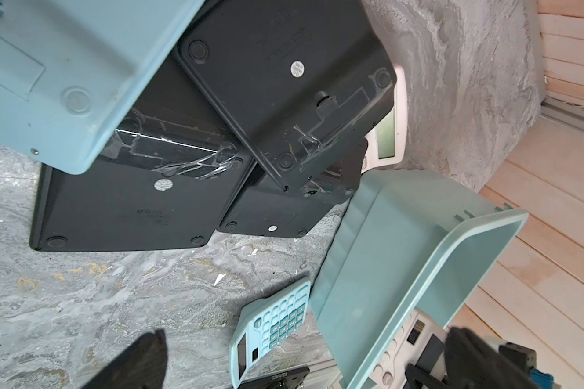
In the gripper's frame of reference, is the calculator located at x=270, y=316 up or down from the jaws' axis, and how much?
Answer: down by 262 mm
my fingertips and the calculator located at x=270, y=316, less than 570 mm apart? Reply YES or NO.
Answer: YES
